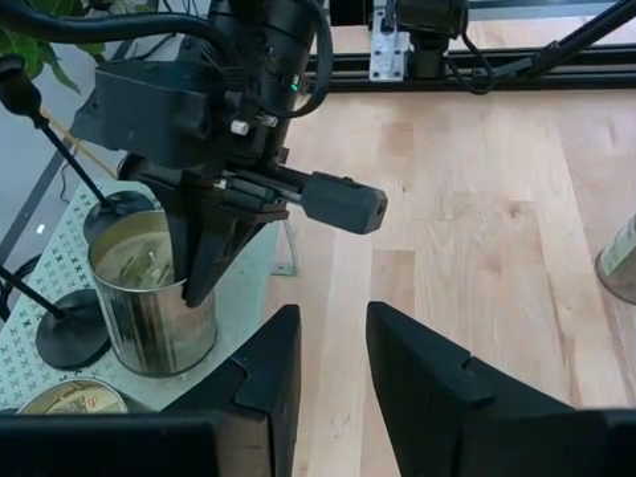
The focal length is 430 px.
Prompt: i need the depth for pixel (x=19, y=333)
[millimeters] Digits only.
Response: 345

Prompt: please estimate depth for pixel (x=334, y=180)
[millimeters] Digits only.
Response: 213

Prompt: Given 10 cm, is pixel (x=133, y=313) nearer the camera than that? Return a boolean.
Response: False

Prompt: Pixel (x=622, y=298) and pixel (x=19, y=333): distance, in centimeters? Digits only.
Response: 58.1

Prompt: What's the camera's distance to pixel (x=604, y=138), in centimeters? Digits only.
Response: 58.4

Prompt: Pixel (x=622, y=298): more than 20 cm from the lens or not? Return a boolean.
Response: True

